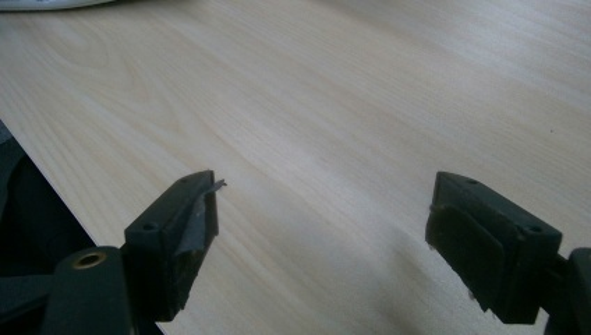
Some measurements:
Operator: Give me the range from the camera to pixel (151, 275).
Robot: The depth is 6.6 cm.
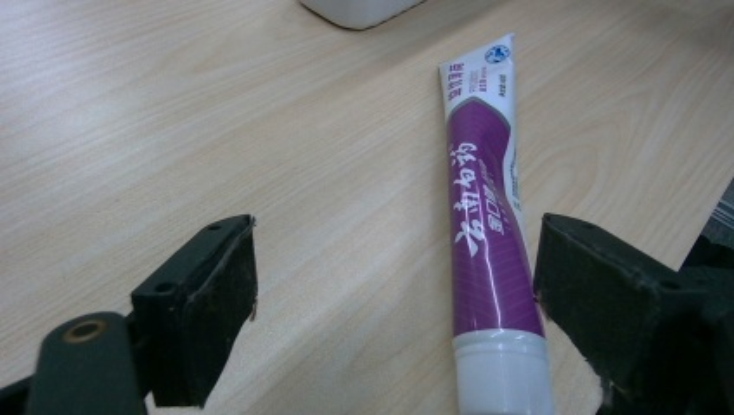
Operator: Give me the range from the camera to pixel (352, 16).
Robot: The depth is 23.6 cm.
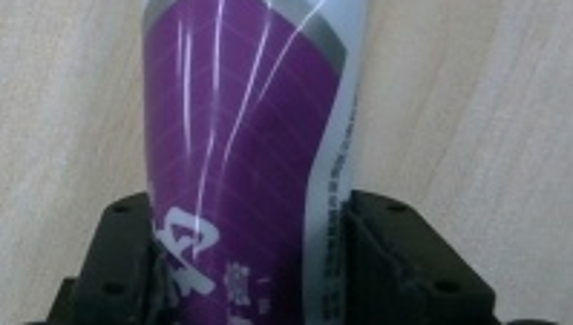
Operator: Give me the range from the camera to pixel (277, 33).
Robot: The depth is 7.7 cm.
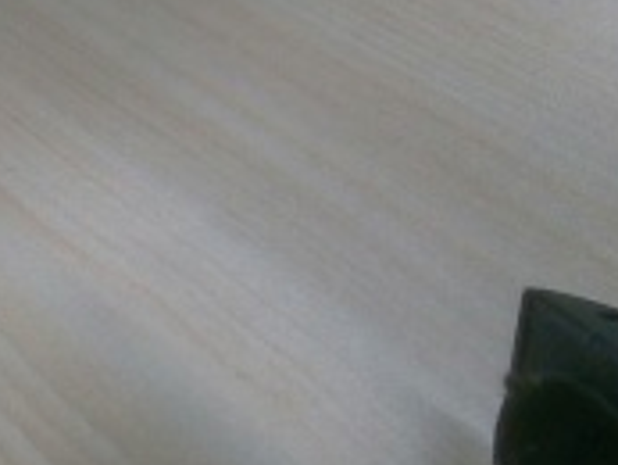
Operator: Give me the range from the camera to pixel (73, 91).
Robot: The depth is 15.0 cm.
